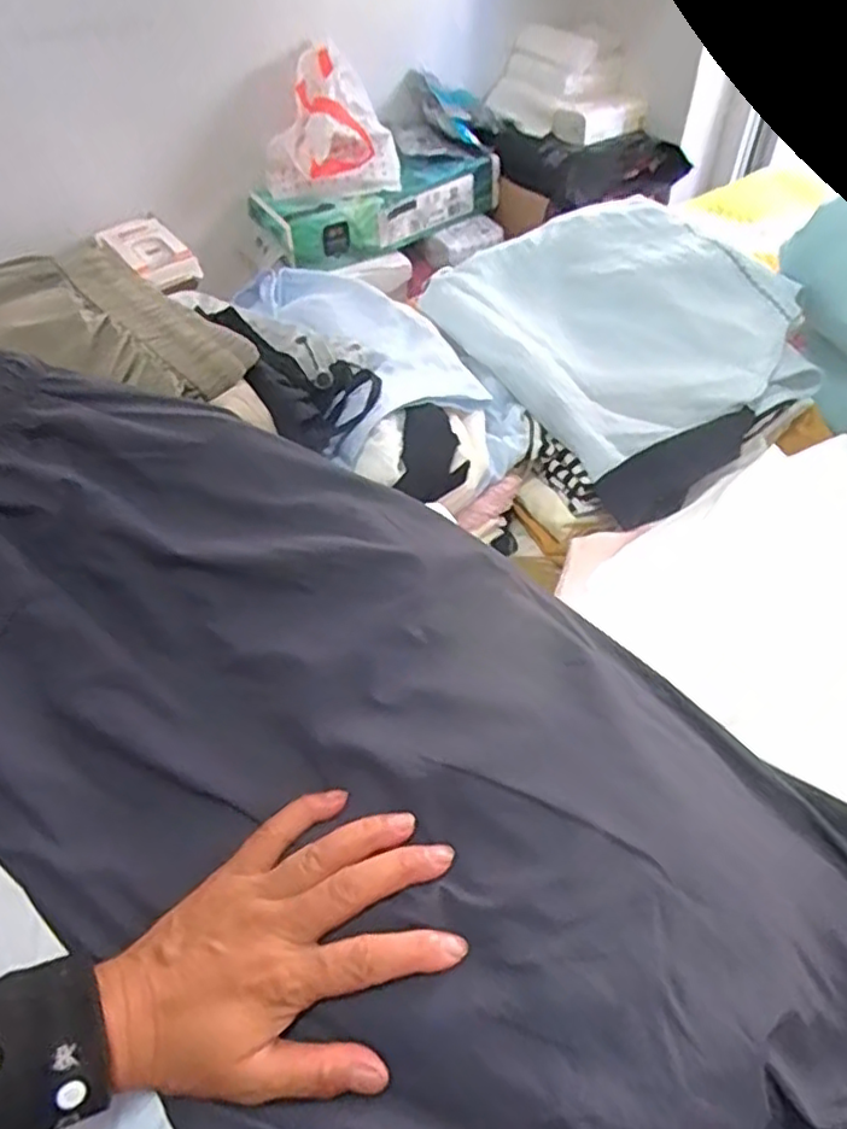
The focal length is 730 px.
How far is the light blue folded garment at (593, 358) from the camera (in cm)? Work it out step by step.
Endpoints: (420, 299), (817, 383)
Real size: about 35.0 cm
Apparent size = sqrt((817 - 420)^2 + (383 - 299)^2) = 406 px
Depth = focal length * real size / apparent size = 730 * 35.0 / 406 = 62.9 cm
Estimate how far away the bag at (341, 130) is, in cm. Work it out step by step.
Endpoints: (328, 43), (328, 198)
Real size: about 28.4 cm
Apparent size = 198 - 43 = 155 px
Depth = focal length * real size / apparent size = 730 * 28.4 / 155 = 133.8 cm
